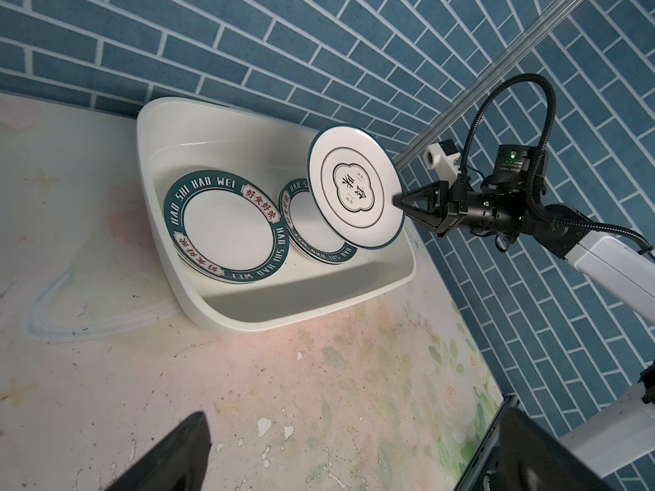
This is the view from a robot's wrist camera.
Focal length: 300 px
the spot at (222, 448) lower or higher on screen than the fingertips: Lower.
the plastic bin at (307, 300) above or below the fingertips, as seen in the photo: Above.
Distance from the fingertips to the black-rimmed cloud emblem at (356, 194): 13.8 inches.
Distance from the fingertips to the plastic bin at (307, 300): 16.1 inches.
